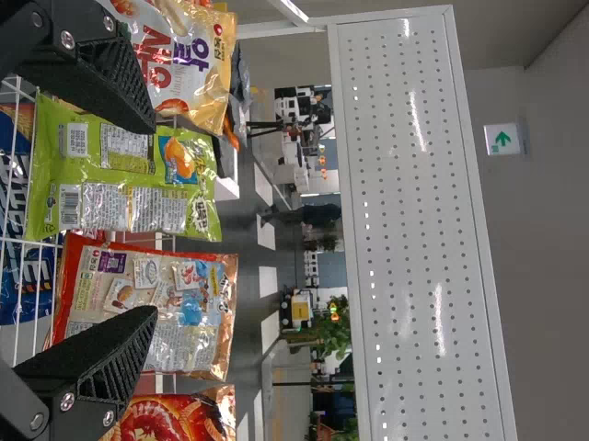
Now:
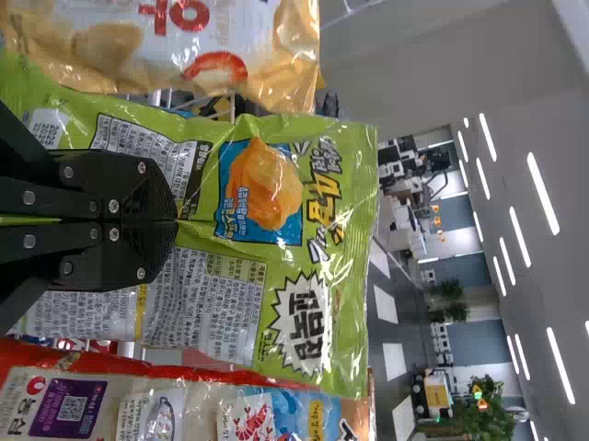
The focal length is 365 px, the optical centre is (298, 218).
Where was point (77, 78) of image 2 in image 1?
hidden
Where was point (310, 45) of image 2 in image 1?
[224, 93]
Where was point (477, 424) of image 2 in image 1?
[328, 332]
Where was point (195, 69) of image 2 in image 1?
[161, 107]
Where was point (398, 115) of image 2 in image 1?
[294, 68]
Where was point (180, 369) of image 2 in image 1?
[156, 251]
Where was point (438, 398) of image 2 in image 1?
[301, 312]
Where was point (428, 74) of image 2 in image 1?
[323, 39]
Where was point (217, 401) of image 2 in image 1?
[173, 263]
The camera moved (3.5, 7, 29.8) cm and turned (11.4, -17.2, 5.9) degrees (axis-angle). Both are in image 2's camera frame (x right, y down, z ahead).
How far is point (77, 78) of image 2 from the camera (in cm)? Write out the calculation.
Same point in image 1: hidden, so can't triangulate
Depth ≈ 25.5 cm
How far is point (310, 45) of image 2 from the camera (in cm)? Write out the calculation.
Same point in image 1: (224, 93)
Lens distortion: small
Without the rotation = (224, 93) rotated by (-11.4, 17.2, -5.9) degrees = (328, 174)
Parallax in y = 174 − 45 = 129 px
Pixels from centre = 174 − 218 = -44 px
Depth = (focal length × move down − pixels from centre × move ahead) ÷ parallax = (365 × 7 − (-44) × 29.8) ÷ 129 = (2555 − (-1311.2)) ÷ 129 = 3866.2 ÷ 129 = 30.0 cm
